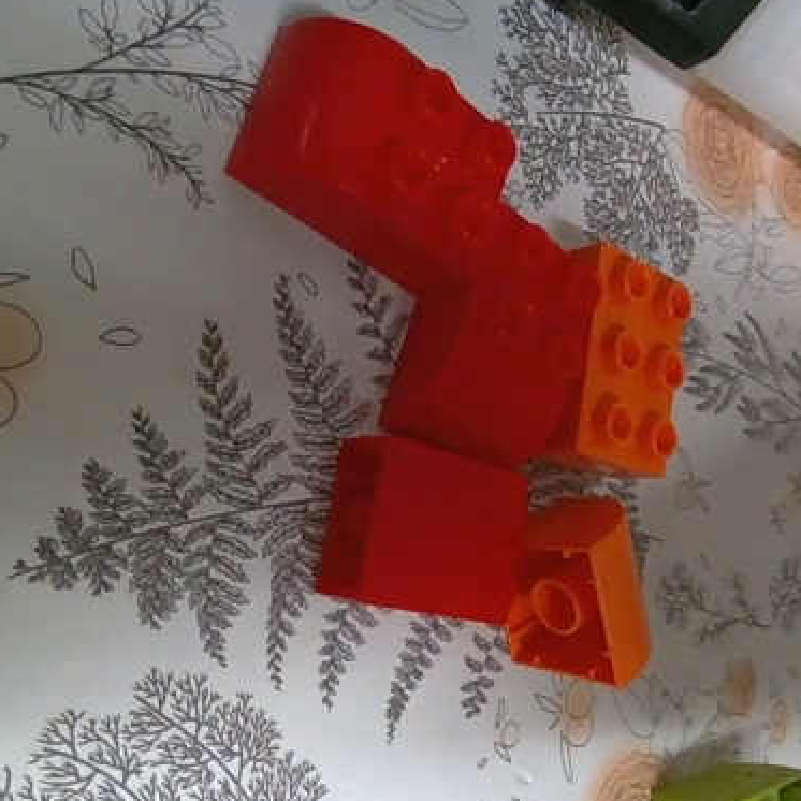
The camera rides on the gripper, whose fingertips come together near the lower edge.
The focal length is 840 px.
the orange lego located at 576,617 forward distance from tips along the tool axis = 7.7 centimetres
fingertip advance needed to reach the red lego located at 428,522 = 7.2 centimetres
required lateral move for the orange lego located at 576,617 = right
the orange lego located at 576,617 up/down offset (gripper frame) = 2.8 centimetres down
